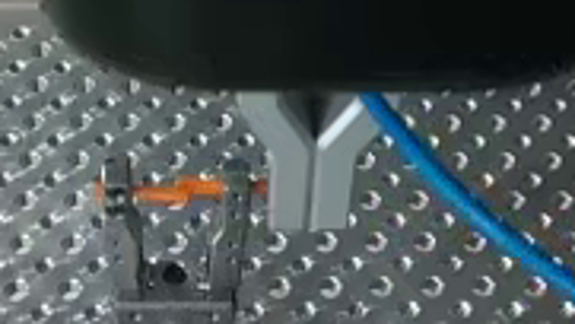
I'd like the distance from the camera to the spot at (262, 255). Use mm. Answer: 379 mm.
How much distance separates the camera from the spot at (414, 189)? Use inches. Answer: 15.9 in.
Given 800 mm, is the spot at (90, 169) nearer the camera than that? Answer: Yes.
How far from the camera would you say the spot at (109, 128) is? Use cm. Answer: 40.6 cm.
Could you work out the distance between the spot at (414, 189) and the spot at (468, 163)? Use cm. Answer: 2.8 cm.
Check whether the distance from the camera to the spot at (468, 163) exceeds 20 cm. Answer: Yes.
